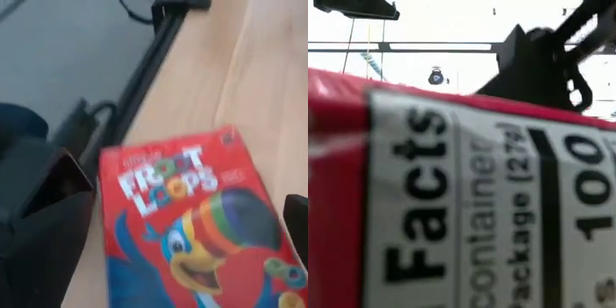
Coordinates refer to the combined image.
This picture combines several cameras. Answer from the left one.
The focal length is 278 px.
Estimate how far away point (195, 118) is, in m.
0.203
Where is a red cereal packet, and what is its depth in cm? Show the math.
Pixel: (195, 231)
Endpoints: (104, 231), (277, 217)
Apparent size = √((277 - 104)² + (231 - 217)²) = 174 px
Actual size ≈ 7.2 cm
Depth = focal length × actual size / apparent size = 278 × 7.2 / 174 = 11.5 cm
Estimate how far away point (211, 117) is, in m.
0.202
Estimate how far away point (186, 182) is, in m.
0.127
